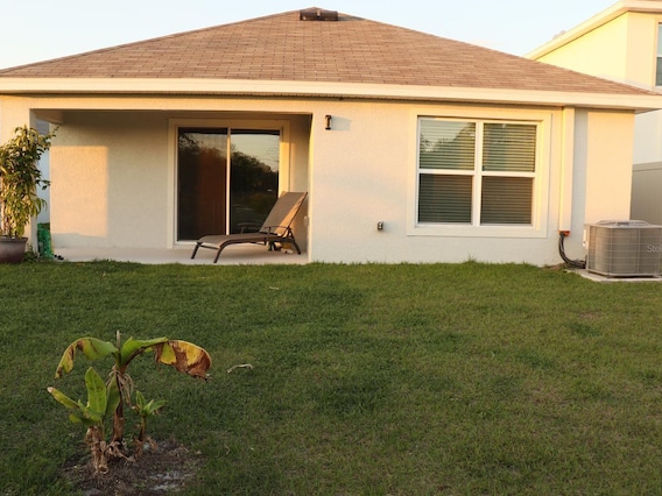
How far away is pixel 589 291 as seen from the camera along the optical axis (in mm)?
7764

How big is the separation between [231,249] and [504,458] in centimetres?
866

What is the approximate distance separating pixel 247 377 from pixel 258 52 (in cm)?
728

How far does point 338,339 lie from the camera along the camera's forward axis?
5420 millimetres

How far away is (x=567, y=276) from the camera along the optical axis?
884 centimetres

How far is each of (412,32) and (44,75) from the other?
6.78 m

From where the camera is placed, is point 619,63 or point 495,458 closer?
point 495,458

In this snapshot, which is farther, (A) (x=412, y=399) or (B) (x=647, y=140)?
(B) (x=647, y=140)

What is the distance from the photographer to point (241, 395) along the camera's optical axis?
4.11 m

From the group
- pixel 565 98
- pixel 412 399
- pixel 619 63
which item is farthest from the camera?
pixel 619 63

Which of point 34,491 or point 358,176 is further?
point 358,176

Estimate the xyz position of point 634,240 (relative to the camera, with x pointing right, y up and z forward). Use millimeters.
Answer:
(4112, 103, 8694)

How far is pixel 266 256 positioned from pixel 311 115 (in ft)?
7.89

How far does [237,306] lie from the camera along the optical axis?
658 cm

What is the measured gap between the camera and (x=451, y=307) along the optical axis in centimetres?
666

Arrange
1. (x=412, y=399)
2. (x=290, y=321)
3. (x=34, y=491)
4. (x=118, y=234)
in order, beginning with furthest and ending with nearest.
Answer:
(x=118, y=234) → (x=290, y=321) → (x=412, y=399) → (x=34, y=491)

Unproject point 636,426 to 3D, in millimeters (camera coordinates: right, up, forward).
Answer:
(1760, -1029, 3693)

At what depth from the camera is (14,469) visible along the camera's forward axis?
3.03 meters

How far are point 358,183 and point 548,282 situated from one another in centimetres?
304

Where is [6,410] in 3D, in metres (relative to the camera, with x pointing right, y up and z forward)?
(-1.94, -0.97, 3.76)

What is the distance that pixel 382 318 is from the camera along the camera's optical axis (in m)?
6.20

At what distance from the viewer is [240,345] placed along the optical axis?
17.1 feet

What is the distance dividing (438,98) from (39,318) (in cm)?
611
